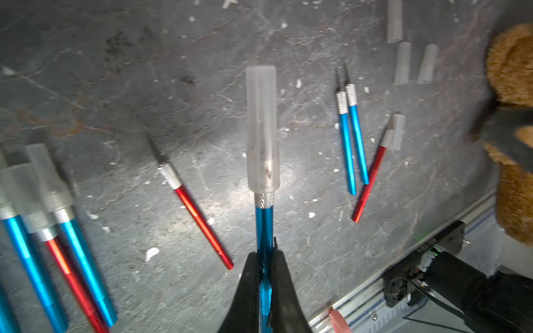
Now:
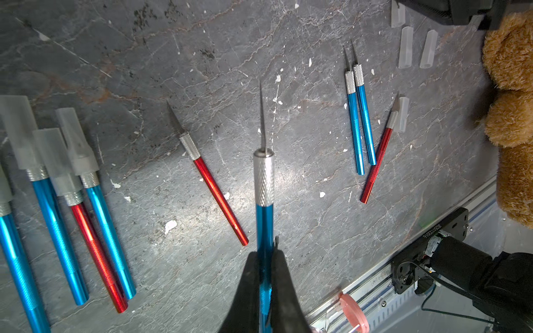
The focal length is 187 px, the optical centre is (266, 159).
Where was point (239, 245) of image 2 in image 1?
[225, 268]
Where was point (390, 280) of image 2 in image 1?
[382, 293]
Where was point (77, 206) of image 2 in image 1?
[52, 241]
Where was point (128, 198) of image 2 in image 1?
[107, 228]
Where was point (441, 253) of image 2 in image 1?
[435, 268]
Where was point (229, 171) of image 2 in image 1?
[212, 197]
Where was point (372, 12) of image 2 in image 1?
[367, 27]
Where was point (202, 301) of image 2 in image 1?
[187, 323]
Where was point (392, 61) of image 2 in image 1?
[387, 78]
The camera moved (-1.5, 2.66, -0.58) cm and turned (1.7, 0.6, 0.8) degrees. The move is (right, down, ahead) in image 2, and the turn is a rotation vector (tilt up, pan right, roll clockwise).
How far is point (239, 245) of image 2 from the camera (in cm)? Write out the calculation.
Same point in image 1: (225, 268)
Lens distortion: small, but non-square pixels can throw off triangulation
Depth by eye ~ 18.9 cm
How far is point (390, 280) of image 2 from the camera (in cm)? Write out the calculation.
Same point in image 1: (382, 293)
Lens distortion: small, but non-square pixels can throw off triangulation
Depth by eye ~ 31.1 cm
